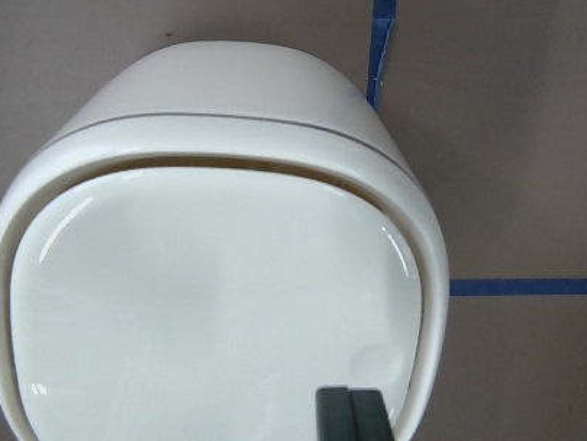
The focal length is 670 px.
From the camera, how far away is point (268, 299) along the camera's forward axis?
18.3 centimetres

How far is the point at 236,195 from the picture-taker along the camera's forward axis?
0.551 feet

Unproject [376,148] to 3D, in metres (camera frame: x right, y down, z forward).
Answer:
(0.022, -0.019, 0.180)

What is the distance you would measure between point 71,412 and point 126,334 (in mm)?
33

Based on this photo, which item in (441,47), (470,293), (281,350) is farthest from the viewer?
(470,293)

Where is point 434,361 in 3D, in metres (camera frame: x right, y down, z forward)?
(0.041, 0.041, 0.198)

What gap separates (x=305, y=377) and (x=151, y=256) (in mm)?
58

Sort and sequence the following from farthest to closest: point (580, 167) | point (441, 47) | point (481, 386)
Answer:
point (481, 386) → point (580, 167) → point (441, 47)

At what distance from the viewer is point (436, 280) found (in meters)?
0.185

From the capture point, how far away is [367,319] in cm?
18.7

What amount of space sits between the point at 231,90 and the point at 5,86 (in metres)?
0.145

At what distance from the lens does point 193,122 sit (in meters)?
0.166

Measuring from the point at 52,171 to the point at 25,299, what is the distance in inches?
1.43

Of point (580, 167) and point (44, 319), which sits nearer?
point (44, 319)

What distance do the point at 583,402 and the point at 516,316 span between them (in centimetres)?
7.6

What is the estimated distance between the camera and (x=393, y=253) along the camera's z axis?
0.178m

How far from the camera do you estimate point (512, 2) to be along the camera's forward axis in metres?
0.278

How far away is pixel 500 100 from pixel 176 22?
0.483 feet

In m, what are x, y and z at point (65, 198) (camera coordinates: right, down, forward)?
(-0.057, -0.006, 0.168)

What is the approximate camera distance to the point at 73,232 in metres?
0.171

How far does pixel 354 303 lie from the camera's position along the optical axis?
185mm

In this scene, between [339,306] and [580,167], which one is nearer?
[339,306]

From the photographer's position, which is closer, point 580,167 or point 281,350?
point 281,350
